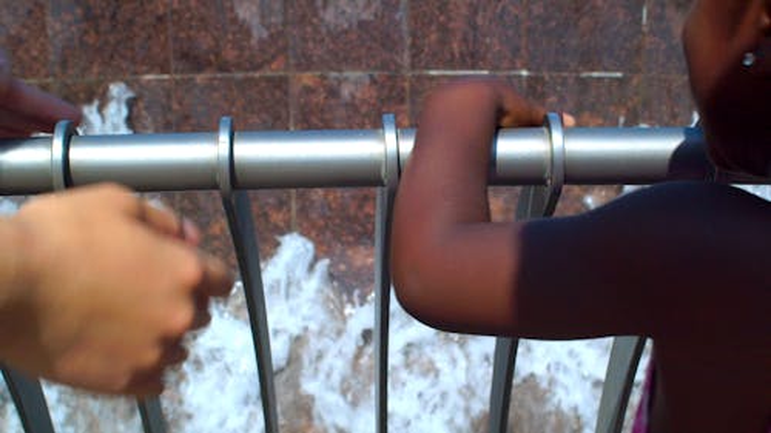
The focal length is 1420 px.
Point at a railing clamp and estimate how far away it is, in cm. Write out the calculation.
Position in the image: (62, 154)
Edges: (59, 190), (63, 120)
Apparent size = sqrt((63 - 59)^2 + (190 - 120)^2) = 70 px
Actual size: about 7.0 cm
Depth = focal length * actual size / apparent size = 1420 * 7.0 / 70 = 142.0 cm
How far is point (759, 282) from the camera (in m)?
1.307
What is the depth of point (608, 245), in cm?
133.0
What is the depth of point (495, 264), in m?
1.345
